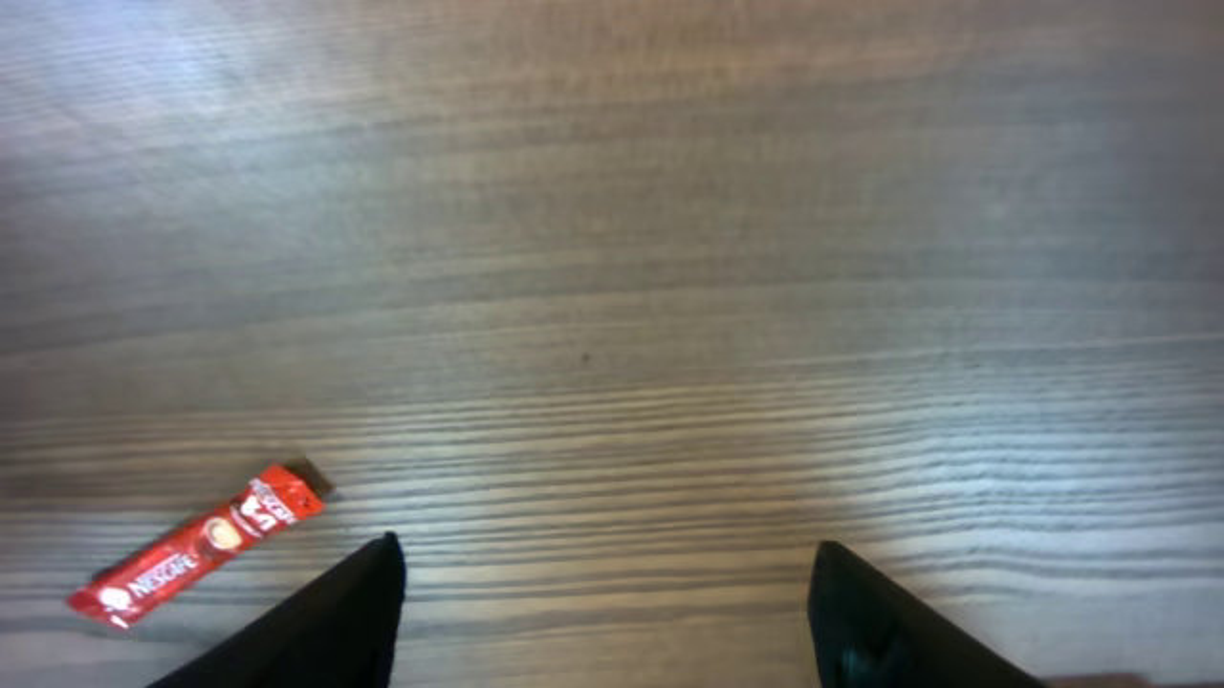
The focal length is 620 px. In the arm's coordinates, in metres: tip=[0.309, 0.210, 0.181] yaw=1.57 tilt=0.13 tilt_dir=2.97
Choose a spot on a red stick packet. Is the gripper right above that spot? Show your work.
Red stick packet: at (278, 499)
Where the gripper would land: (600, 293)
Offset right in the image ≈ -0.155 m
Offset up in the image ≈ -0.099 m
Image right, in the arm's axes = (cos(yaw), sin(yaw)) = (cos(1.57), sin(1.57)) = (0.001, 1.000)
Image up, in the arm's axes = (-sin(yaw), cos(yaw)) = (-1.000, 0.001)
Move = offset right × image right + offset up × image up = -0.155 × (0.001, 1.000) + (-0.099) × (-1.000, 0.001) = (0.099, -0.155) m
New position = tip + move = (0.309, 0.210) + (0.099, -0.155) = (0.408, 0.055) m
Length of the move = √(0.099² + (-0.155)²) = 0.184 m
Lined up (within 0.02 m)? 0.184 ≥ 0.02, so no
